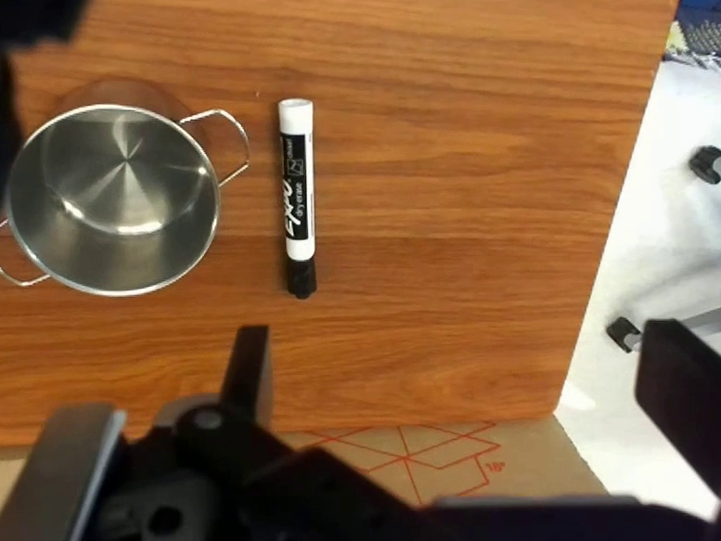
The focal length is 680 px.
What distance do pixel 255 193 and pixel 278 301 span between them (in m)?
0.074

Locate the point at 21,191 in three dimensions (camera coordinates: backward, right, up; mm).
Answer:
(-322, -163, 38)

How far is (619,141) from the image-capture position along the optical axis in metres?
0.424

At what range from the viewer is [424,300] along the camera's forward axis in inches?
17.62

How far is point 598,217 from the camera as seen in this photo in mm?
446

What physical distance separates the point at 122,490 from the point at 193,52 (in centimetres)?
29.2

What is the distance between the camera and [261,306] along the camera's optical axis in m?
0.426

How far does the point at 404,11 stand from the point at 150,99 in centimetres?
14.0

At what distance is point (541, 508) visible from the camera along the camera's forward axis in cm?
9.3

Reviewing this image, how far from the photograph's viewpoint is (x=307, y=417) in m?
0.473

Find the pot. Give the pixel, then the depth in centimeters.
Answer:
(116,211), 37.6 centimeters

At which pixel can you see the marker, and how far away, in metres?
[299, 197], 0.377 metres

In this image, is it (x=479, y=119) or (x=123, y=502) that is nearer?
(x=123, y=502)

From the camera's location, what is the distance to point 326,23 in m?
0.356

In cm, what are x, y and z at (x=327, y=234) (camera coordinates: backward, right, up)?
(-41.2, -2.1, 2.2)

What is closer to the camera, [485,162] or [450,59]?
[450,59]

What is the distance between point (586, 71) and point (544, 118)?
0.114 feet

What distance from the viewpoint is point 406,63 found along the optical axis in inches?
14.71

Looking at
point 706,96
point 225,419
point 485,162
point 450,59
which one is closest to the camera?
point 225,419
